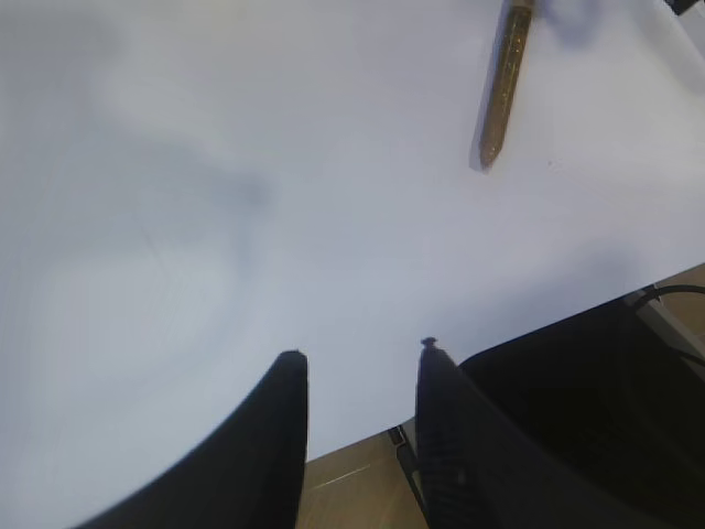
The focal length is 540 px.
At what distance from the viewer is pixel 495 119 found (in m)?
0.33

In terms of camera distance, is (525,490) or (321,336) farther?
(321,336)

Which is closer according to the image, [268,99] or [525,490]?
[525,490]

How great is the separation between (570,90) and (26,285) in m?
0.36

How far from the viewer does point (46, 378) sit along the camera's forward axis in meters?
0.35

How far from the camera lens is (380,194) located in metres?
0.34

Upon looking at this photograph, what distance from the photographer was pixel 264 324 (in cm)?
34.8

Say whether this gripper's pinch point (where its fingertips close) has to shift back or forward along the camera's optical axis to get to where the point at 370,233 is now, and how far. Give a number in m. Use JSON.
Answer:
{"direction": "forward", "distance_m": 0.223}

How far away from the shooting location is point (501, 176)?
343 mm

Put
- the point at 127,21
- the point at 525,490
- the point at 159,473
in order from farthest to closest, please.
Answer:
the point at 159,473 → the point at 127,21 → the point at 525,490

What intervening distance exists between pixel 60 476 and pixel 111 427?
0.158 feet

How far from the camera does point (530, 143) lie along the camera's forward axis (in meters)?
0.34

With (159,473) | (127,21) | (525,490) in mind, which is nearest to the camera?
(525,490)

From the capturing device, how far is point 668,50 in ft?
1.11

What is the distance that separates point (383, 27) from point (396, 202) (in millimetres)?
106

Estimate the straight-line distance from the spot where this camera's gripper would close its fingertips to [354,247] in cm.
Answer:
22.6

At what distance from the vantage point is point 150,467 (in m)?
0.36

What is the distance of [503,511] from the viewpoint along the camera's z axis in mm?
64

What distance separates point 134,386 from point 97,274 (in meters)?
0.07

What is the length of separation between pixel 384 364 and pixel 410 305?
42mm

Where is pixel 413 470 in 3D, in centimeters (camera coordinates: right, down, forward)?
(10.5, 38.5, 93.8)

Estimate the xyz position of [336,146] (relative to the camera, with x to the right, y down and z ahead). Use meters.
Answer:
(-0.010, -0.063, 0.338)

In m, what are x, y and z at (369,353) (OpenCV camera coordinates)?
(0.011, 0.069, 0.352)

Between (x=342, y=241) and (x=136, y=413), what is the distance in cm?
17.3

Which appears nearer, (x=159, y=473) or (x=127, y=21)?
(x=127, y=21)

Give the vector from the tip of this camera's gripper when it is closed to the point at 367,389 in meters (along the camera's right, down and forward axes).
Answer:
(0.007, 0.062, 0.234)

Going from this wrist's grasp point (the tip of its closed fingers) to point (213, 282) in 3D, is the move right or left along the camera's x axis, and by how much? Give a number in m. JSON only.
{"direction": "left", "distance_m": 0.091}
